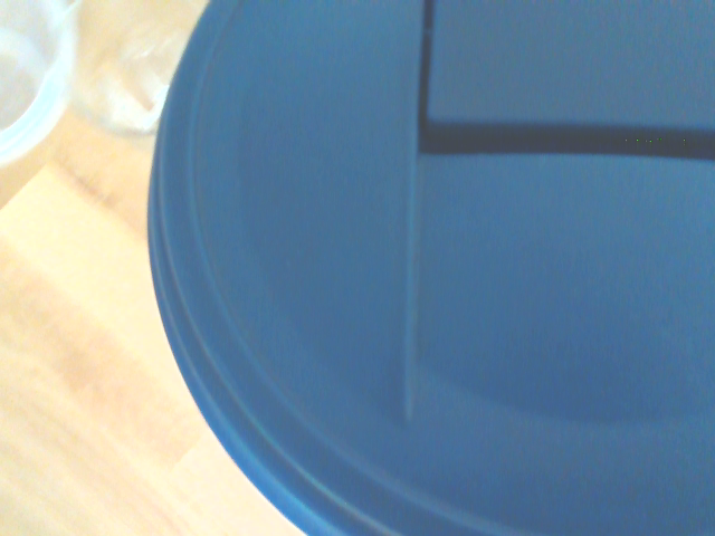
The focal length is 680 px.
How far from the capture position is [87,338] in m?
0.445

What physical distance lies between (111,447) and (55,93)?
23.5 cm

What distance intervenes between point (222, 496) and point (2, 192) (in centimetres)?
24.4

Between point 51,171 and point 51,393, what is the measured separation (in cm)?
14.5

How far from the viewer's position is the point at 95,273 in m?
0.447

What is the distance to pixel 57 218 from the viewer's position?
44.6 centimetres

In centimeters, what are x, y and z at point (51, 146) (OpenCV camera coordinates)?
(-20.1, -7.6, 44.9)

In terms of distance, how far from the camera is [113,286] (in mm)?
448

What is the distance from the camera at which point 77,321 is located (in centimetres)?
44.5

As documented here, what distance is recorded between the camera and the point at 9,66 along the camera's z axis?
0.447m

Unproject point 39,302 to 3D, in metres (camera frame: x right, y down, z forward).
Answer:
(-0.207, 0.026, 0.443)

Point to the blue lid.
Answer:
(447, 279)

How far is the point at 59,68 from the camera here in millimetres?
451

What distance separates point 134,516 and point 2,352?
0.136m

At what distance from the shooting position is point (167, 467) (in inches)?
17.51
